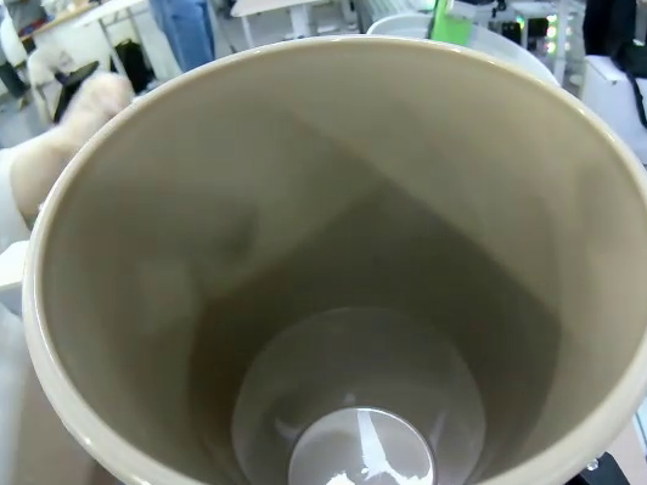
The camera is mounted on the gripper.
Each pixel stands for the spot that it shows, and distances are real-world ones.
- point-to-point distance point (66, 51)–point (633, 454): 4.24m
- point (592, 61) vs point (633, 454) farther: Point (592, 61)
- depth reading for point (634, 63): 1.46m
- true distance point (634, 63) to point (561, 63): 0.41m
